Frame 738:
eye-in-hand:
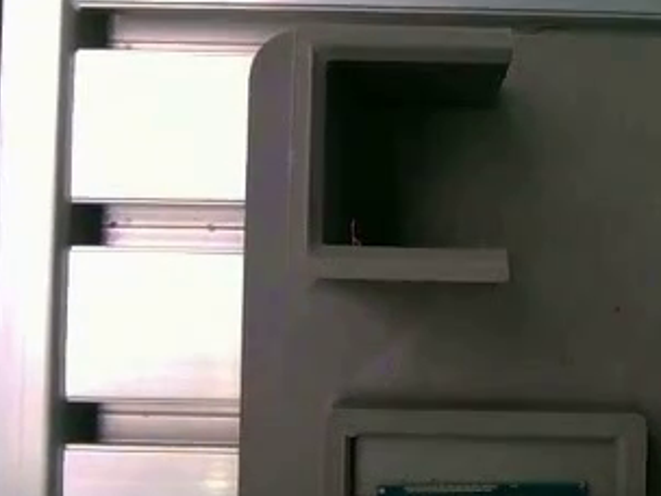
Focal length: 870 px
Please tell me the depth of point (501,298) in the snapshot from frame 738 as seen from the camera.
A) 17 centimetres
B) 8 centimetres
A
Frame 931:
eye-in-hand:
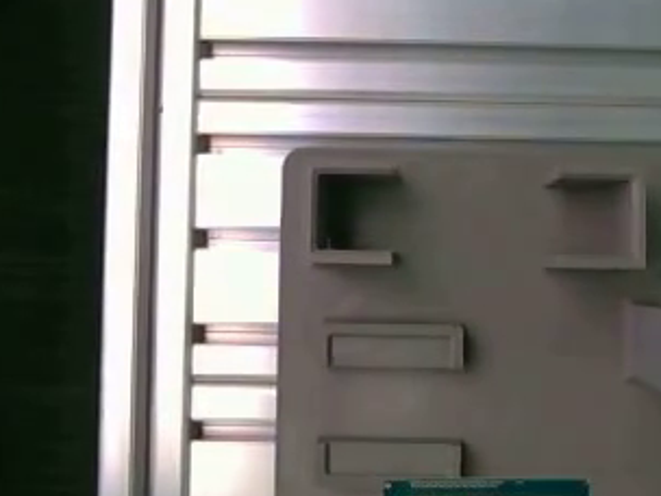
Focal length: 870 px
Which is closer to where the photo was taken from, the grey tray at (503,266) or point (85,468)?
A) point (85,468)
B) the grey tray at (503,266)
B
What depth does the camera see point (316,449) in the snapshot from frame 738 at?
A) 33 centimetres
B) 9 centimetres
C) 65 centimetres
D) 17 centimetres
D
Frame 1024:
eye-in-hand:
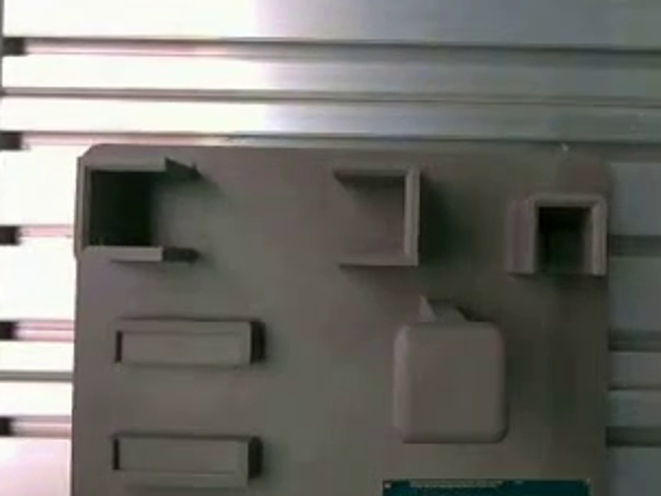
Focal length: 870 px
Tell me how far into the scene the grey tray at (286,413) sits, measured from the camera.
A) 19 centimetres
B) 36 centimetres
B
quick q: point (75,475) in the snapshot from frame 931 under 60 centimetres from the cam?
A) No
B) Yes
A
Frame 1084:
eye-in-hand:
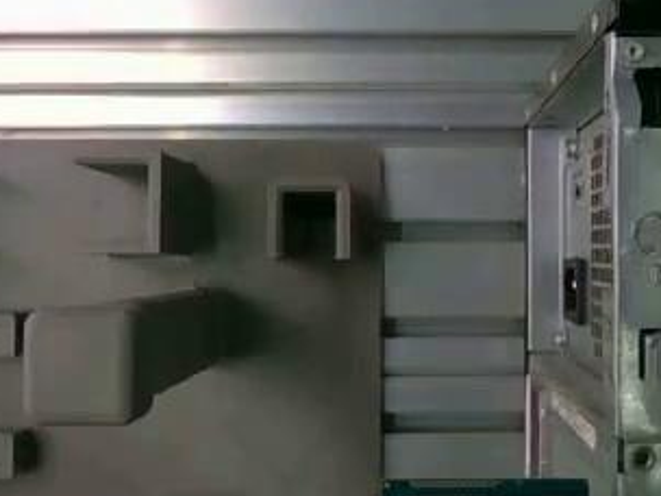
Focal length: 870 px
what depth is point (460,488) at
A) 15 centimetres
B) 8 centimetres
A
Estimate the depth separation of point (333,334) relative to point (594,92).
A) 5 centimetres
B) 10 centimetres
B
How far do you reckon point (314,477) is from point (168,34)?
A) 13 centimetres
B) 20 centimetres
B
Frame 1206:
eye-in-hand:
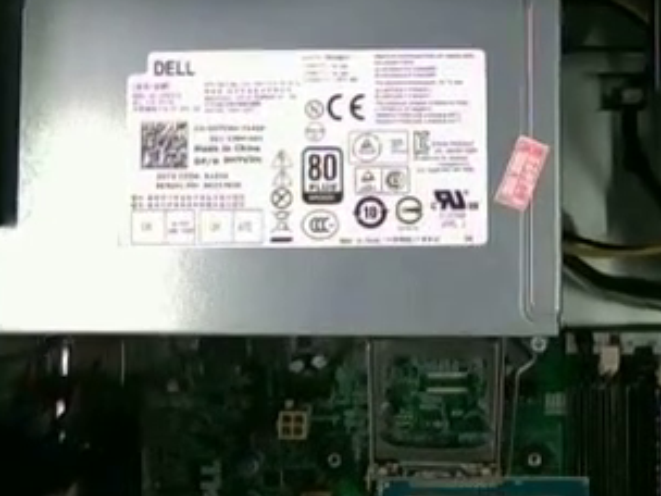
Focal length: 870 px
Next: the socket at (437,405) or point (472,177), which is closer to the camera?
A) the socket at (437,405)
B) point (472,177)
B
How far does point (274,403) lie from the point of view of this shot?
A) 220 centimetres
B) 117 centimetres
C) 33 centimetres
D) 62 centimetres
C
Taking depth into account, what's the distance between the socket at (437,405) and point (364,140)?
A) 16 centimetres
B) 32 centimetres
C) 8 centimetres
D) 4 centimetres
A
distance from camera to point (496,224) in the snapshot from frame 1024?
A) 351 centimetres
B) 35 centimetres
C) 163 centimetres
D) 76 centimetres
B
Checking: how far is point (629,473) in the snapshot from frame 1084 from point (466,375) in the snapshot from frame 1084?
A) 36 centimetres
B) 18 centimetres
B
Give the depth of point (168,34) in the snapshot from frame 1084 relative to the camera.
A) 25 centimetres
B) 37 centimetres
B
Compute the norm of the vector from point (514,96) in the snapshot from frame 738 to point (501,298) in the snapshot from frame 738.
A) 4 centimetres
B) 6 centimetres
A
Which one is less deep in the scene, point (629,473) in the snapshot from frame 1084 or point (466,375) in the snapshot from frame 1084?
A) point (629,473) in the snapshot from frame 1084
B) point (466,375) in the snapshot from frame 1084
A
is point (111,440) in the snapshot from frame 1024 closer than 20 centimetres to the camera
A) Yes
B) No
B
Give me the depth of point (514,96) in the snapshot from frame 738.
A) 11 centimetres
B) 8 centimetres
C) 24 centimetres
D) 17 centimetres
D
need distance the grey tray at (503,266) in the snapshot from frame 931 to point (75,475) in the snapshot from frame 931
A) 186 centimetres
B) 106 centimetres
B
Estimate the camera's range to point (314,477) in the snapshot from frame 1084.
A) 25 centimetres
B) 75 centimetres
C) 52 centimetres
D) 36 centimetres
D
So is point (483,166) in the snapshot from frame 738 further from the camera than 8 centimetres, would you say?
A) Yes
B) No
A
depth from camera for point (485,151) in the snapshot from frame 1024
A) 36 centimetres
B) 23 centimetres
A
